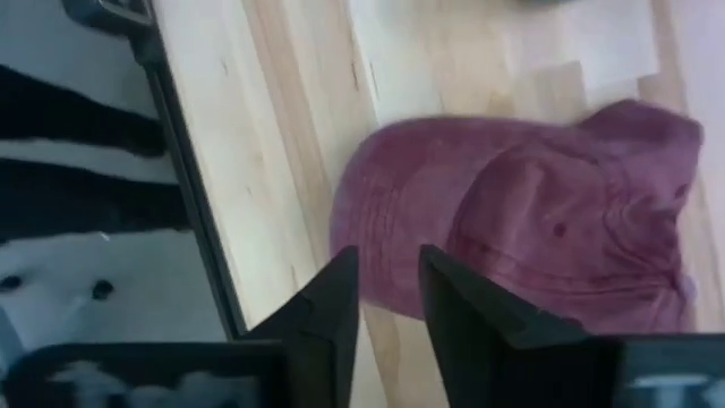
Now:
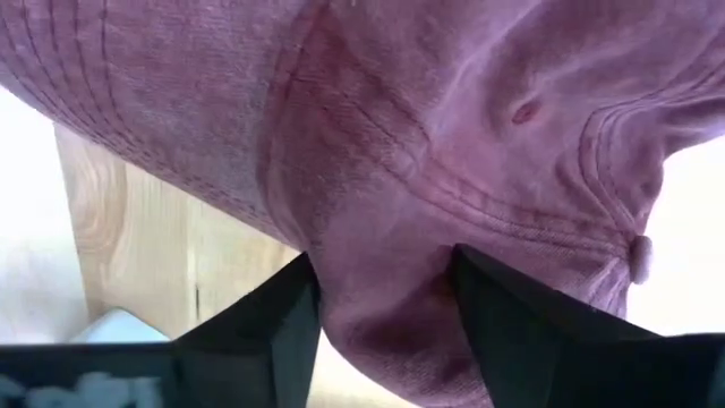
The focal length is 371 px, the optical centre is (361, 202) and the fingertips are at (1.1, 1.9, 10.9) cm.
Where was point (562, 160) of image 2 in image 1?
[604, 245]
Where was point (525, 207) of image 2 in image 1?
[596, 277]
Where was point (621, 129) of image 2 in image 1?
[628, 218]
